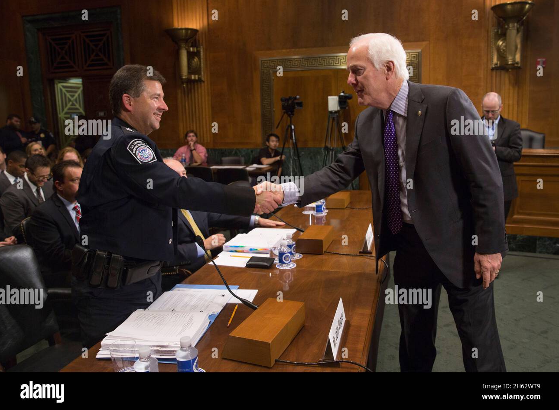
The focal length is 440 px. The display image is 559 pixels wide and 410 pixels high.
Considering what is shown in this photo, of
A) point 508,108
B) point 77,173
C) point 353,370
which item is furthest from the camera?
point 508,108

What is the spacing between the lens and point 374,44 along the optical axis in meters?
1.66

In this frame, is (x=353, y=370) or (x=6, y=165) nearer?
(x=353, y=370)

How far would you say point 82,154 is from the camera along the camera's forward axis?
7.21 metres

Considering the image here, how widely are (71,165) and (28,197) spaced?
3.42 feet

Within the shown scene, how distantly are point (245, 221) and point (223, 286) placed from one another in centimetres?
114

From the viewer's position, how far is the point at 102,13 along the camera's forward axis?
785 centimetres

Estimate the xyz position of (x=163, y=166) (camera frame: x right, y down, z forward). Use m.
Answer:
(-0.44, -0.15, 1.68)

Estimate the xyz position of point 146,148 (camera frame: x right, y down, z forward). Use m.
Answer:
(-0.49, -0.21, 1.64)

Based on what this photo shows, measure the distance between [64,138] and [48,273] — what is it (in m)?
6.98

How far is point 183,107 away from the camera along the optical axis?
25.4 feet

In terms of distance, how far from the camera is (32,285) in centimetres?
184

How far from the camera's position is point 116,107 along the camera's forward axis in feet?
5.68

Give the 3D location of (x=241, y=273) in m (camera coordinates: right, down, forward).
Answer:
(-0.17, 0.31, 1.99)

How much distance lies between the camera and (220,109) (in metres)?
7.60

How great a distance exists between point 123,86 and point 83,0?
24.8 ft

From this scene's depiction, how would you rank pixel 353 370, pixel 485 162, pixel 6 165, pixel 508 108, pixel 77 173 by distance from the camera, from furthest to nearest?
pixel 508 108 → pixel 6 165 → pixel 77 173 → pixel 485 162 → pixel 353 370

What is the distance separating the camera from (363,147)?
1.88m

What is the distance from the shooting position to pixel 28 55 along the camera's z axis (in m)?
8.34

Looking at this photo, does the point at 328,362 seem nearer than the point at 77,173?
Yes

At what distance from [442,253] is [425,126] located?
47 centimetres
